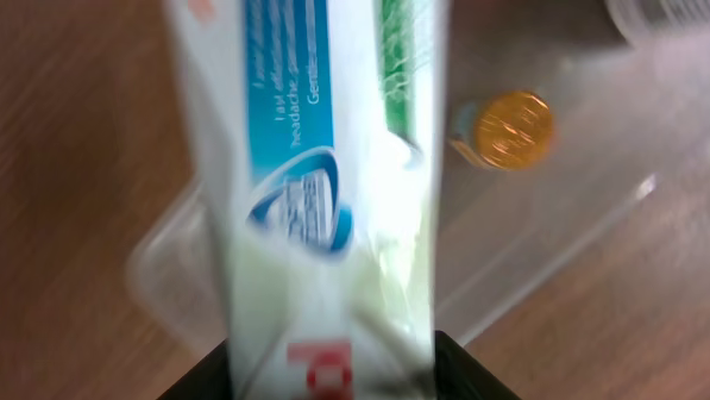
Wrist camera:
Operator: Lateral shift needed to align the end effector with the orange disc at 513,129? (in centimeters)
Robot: right by 8.7cm
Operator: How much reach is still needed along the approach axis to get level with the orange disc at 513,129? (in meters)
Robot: 0.123m
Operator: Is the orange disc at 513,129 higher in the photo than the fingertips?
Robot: yes
